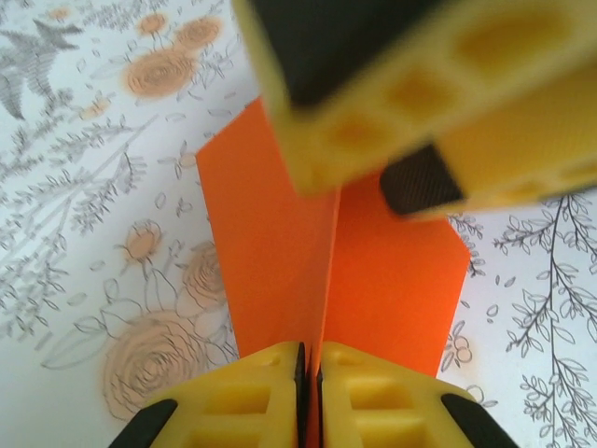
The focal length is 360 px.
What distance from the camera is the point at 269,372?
0.073 metres

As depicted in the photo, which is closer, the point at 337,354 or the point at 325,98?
the point at 325,98

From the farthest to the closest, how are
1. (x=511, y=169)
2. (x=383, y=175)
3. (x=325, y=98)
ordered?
(x=383, y=175) → (x=511, y=169) → (x=325, y=98)

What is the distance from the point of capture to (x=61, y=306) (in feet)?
0.492

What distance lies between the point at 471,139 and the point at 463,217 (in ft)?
0.267

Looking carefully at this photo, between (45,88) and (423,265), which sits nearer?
(423,265)

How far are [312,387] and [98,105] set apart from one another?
0.691 ft

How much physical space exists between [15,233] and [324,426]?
182mm

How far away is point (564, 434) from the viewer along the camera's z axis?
11.3 centimetres

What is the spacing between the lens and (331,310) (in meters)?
0.136

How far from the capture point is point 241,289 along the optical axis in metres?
0.142

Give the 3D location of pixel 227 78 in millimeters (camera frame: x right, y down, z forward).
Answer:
(-44, -86, 213)

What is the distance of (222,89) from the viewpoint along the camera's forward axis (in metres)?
0.209

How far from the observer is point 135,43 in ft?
0.790

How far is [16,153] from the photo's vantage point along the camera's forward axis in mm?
198

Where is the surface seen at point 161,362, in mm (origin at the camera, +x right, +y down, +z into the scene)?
(-52, 52, 135)

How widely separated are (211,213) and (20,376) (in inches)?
3.77

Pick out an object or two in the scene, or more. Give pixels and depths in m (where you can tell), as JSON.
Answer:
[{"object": "paper plane", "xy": [280, 261]}, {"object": "worktop", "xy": [84, 233], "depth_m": 0.167}]
